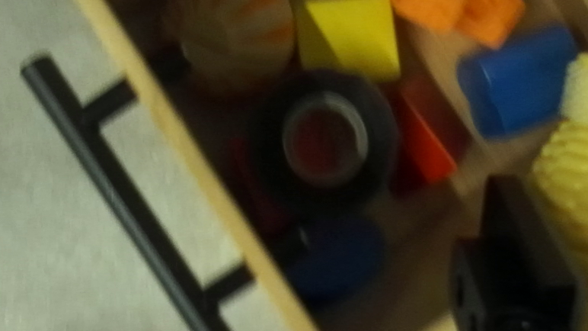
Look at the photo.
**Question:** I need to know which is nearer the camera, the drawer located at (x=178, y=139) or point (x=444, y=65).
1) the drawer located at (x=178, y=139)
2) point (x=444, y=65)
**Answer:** 1) the drawer located at (x=178, y=139)

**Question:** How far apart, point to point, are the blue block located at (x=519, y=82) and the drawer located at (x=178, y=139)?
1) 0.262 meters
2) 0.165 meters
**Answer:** 2) 0.165 meters

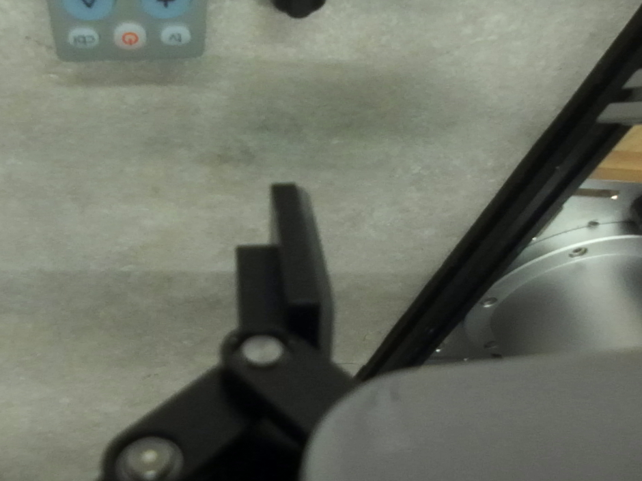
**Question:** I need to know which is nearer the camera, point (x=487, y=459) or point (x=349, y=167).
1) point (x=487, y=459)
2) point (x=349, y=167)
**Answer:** 1) point (x=487, y=459)

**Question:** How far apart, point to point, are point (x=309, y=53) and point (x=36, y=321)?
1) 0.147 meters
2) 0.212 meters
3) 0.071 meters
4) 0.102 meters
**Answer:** 2) 0.212 meters

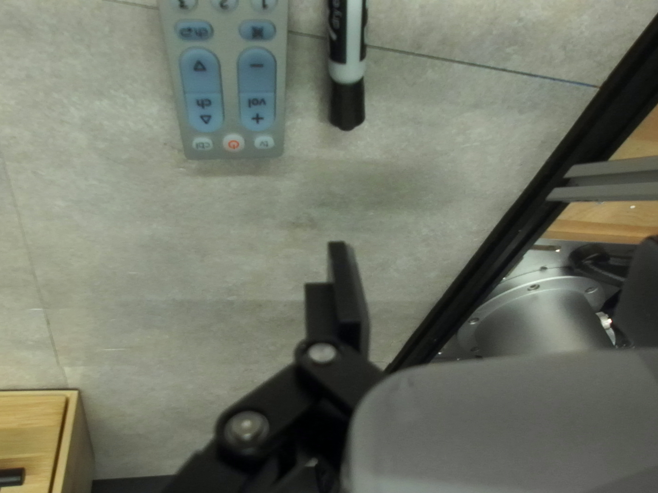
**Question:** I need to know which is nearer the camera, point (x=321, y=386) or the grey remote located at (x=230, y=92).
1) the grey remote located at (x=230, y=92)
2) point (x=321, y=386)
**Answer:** 2) point (x=321, y=386)

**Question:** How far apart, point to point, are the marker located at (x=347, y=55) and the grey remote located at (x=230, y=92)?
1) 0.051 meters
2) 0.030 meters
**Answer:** 1) 0.051 meters

